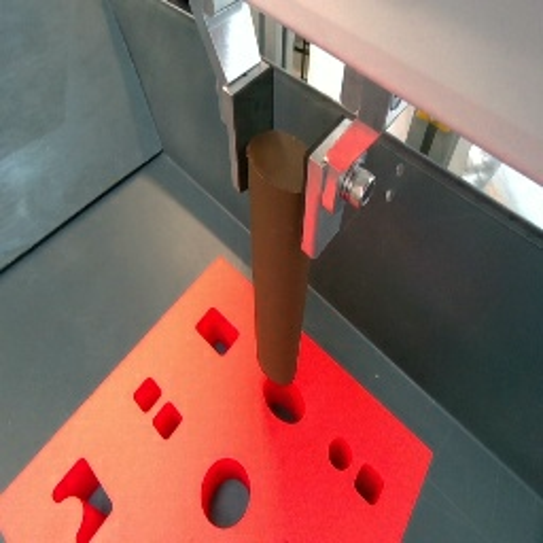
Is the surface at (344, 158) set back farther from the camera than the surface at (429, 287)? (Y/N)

N

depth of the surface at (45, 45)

Roughly 42.0 centimeters

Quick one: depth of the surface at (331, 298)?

Roughly 36.8 centimeters

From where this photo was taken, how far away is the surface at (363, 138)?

Roughly 11.5 centimeters

